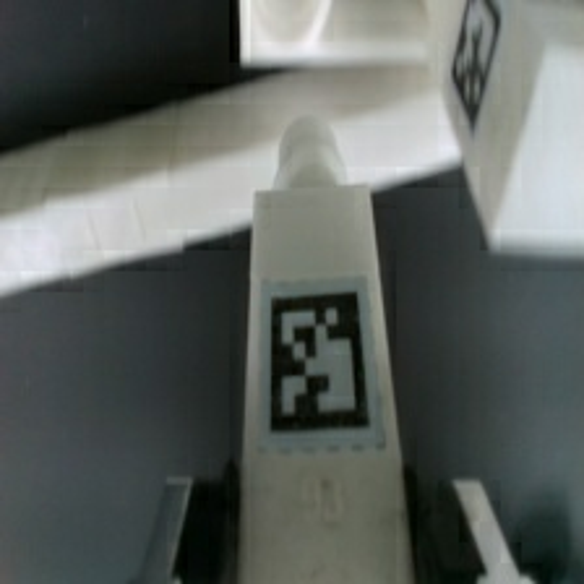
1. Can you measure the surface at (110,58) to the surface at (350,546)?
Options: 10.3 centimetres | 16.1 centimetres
16.1 centimetres
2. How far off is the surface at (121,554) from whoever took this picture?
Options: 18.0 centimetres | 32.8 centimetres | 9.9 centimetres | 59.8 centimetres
32.8 centimetres
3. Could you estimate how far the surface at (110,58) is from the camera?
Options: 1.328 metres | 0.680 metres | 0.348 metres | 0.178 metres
0.178 metres
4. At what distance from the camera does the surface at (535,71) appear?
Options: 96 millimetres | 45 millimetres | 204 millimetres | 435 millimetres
96 millimetres
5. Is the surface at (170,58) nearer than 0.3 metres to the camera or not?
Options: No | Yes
Yes
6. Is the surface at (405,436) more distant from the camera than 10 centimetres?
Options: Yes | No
Yes
